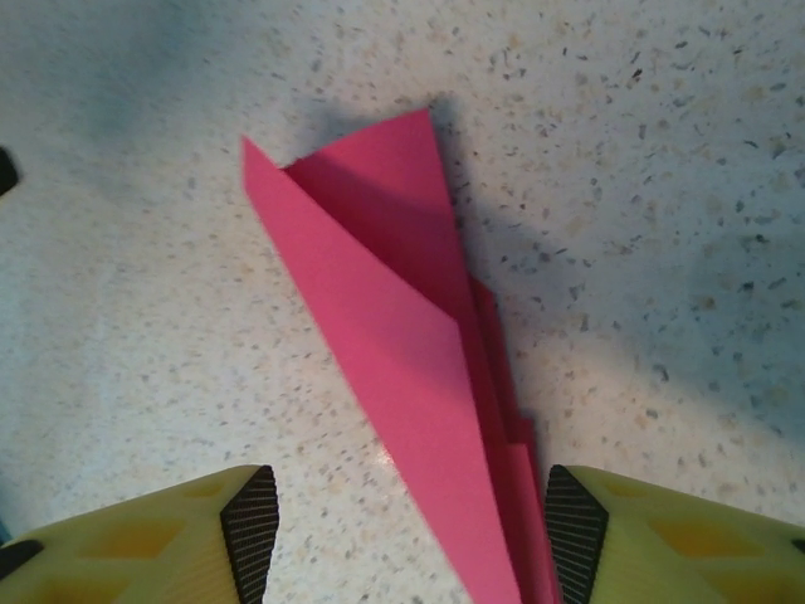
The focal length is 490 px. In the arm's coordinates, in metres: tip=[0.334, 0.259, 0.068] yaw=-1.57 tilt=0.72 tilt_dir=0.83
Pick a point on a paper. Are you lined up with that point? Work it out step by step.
Paper: at (356, 217)
Spot straight below the gripper: (517, 429)
Offset right in the picture ≈ -0.053 m
Offset up in the picture ≈ 0.065 m
Picture right, in the arm's axes = (cos(yaw), sin(yaw)) = (cos(-1.57), sin(-1.57)) = (0.001, -1.000)
Picture up, in the arm's axes = (-sin(yaw), cos(yaw)) = (1.000, 0.001)
Move = offset right · picture right + offset up · picture up = -0.053 · (0.001, -1.000) + 0.065 · (1.000, 0.001) = (0.065, 0.053) m
Target = tip + move = (0.334, 0.259) + (0.065, 0.053) = (0.399, 0.312) m
Distance to move = √(0.065² + 0.053²) = 0.084 m
Lined up (within 0.02 m)? 0.084 ≥ 0.02, so no
